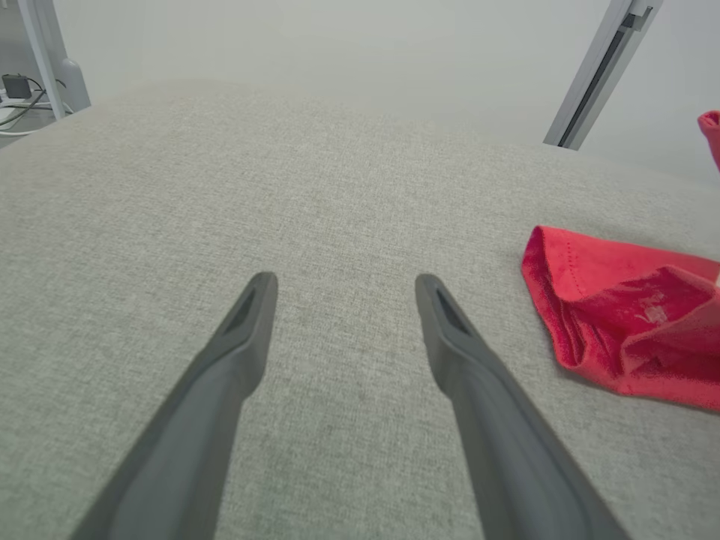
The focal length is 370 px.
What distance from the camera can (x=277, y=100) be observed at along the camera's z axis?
384 mm

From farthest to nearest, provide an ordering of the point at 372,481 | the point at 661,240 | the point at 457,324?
1. the point at 661,240
2. the point at 372,481
3. the point at 457,324

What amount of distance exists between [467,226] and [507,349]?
0.303 feet

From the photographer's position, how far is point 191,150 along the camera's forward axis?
27.4 centimetres

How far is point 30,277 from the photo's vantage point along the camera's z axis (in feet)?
0.564

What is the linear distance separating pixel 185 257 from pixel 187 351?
57 mm

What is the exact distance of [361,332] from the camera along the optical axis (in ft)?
0.560

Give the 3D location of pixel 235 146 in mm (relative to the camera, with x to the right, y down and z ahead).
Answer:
(-97, -96, 285)

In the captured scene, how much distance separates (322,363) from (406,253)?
0.276 ft

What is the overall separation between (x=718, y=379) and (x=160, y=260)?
0.891 ft

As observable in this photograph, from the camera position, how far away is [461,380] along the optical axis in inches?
2.91

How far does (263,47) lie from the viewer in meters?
0.671

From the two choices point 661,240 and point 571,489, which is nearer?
point 571,489

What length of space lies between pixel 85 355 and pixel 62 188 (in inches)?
5.38

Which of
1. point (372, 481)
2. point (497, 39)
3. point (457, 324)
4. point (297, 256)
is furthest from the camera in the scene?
point (497, 39)

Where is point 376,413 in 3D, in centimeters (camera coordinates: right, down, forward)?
(0.6, 5.7, 14.7)

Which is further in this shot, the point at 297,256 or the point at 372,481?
the point at 297,256

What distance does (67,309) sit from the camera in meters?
0.162

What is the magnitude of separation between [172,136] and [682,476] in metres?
0.368

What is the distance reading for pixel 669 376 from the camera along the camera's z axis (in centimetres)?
16.5

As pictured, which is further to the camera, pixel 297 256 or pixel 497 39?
pixel 497 39

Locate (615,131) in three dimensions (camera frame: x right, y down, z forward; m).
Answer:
(0.464, -0.252, 0.656)

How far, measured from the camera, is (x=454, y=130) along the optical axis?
1.235ft
